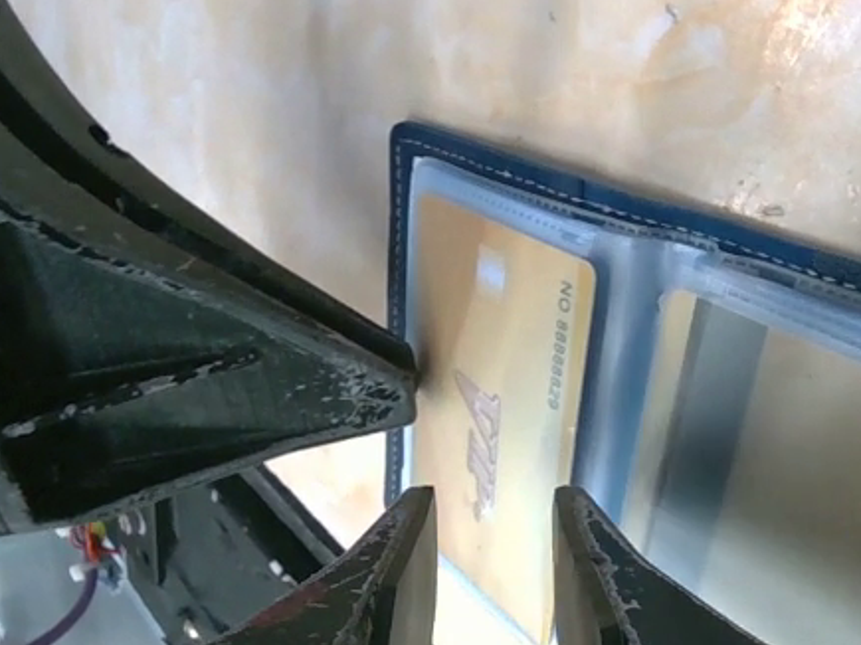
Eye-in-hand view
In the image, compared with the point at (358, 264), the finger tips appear lower.
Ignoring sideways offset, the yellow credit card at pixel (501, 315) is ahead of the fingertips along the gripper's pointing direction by 0.04 meters.
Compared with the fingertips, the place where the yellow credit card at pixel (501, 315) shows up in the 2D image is higher.
